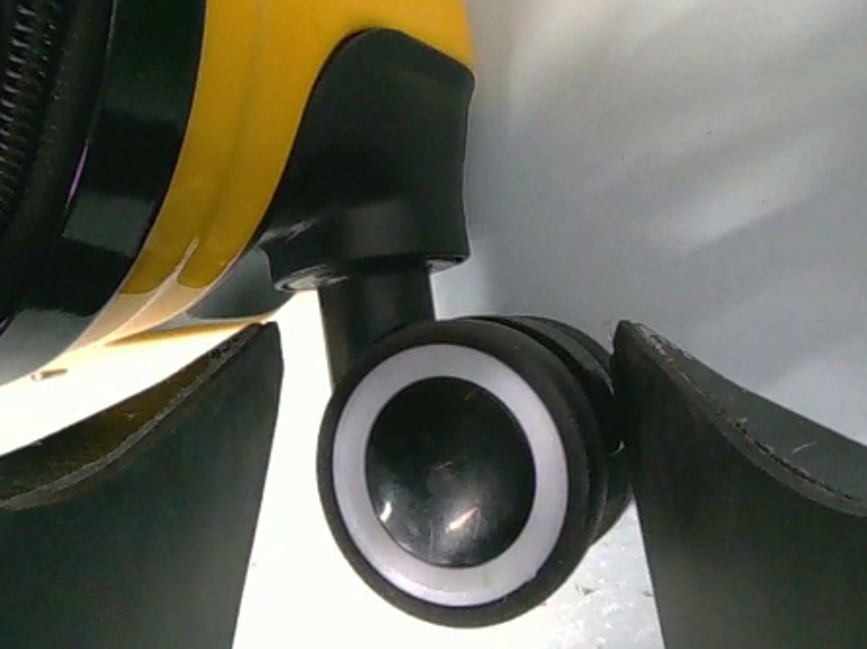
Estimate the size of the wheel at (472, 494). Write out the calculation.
Real size ≈ 5.1 cm
Edges: (431, 323), (503, 620)
Size in the image = √((503 - 431)² + (620 - 323)²) = 306 px
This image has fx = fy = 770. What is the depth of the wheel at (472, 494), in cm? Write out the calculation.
Distance = focal length × real size / size in the image = 770 × 5.1 / 306 = 12.8 cm
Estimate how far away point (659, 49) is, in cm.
16.5
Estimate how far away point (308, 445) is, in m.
0.215
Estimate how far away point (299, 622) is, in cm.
21.4
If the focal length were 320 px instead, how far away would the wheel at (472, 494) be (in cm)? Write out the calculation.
Distance = focal length × real size / size in the image = 320 × 5.1 / 306 = 5.3 cm
